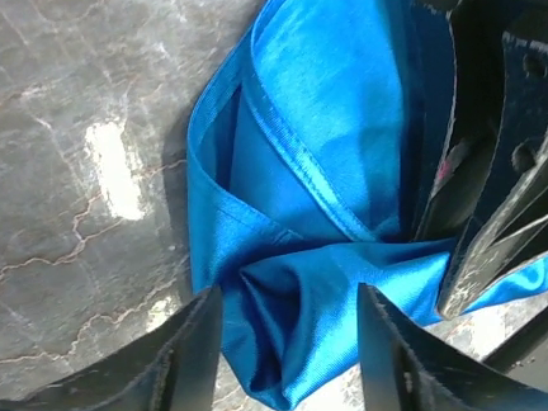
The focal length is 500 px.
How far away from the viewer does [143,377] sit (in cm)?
8.1

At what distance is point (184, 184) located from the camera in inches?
6.31

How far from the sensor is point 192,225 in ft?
0.53

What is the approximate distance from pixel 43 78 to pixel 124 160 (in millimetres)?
30

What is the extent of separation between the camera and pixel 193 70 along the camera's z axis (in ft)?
0.52

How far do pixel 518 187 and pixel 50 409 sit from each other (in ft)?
0.52

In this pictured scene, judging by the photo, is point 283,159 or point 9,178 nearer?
point 9,178

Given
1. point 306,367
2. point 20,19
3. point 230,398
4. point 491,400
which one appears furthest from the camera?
point 230,398

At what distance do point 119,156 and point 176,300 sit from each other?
5.0 centimetres

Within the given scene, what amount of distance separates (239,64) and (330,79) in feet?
0.13

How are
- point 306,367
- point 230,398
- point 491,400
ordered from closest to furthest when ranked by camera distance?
point 491,400 → point 306,367 → point 230,398

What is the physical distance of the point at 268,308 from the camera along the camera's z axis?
165 mm

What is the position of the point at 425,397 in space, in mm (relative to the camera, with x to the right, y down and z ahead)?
(22, 28, 71)

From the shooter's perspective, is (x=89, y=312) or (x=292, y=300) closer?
(x=89, y=312)

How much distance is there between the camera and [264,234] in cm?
17.0

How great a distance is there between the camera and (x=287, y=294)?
168 mm

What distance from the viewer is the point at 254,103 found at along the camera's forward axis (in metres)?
0.16

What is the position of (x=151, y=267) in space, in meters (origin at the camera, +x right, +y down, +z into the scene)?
(-0.038, 0.019, 0.157)

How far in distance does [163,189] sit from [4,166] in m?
0.04

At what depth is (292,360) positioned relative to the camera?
156 millimetres

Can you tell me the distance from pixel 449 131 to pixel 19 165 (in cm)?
14.8

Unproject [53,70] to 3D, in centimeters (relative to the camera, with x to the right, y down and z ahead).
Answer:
(-5.8, -3.5, 13.5)

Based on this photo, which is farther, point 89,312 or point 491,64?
point 491,64
